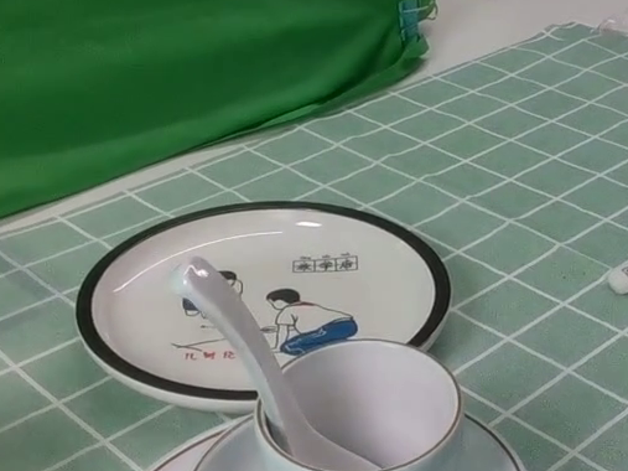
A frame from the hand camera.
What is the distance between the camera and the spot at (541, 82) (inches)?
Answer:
35.1
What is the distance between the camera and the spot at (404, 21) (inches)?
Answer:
35.8
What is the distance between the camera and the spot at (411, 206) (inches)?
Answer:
28.0
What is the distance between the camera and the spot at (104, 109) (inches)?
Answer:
29.2
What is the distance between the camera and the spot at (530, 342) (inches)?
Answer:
22.8
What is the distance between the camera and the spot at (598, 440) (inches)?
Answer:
20.0
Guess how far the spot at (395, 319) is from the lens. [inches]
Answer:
23.1
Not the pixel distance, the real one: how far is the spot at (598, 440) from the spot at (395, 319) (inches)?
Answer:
5.1
